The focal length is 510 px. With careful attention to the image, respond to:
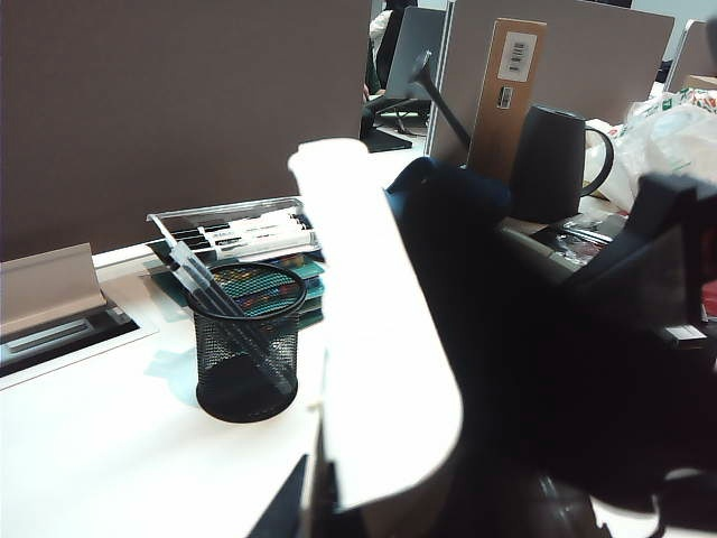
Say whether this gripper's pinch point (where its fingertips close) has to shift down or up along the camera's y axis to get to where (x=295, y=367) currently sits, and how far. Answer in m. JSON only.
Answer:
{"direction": "down", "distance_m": 0.043}

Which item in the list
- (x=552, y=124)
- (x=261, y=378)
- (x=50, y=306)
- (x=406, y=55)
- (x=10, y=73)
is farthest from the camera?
(x=406, y=55)

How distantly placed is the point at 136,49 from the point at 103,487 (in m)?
0.41

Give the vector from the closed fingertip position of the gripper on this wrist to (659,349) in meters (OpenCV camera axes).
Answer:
(0.123, -0.007, 0.105)

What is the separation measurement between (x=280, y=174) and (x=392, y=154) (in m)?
0.47

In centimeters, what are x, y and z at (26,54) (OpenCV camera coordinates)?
(-30.1, -19.0, 44.7)

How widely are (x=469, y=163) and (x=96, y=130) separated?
0.51 meters

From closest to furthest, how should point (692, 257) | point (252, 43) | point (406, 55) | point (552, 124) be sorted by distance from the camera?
point (692, 257), point (252, 43), point (552, 124), point (406, 55)

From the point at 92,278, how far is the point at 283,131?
30.1 cm

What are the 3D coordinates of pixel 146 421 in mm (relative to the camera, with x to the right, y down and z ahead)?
(-170, 116, 392)

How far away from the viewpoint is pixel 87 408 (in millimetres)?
399

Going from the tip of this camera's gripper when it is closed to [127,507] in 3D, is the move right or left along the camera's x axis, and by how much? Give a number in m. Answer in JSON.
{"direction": "left", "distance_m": 0.145}

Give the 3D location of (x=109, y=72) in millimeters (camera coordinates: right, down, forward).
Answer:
(-254, -195, 502)

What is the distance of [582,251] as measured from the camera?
717 mm

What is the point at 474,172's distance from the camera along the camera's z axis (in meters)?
0.79

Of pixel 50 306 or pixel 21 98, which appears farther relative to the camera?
pixel 50 306

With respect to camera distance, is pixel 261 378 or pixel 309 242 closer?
pixel 261 378

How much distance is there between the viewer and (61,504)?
324 mm

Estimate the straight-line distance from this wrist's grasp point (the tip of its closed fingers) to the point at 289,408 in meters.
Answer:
0.34

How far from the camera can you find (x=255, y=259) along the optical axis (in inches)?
20.34

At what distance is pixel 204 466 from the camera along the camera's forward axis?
1.183 feet

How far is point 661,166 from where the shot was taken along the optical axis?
783 mm

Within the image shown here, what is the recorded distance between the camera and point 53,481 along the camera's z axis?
339 millimetres

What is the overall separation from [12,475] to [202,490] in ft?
0.42

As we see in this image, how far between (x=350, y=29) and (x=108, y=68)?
0.33 m

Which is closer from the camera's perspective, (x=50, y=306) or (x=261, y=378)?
(x=261, y=378)

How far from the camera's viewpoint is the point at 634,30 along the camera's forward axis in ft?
3.58
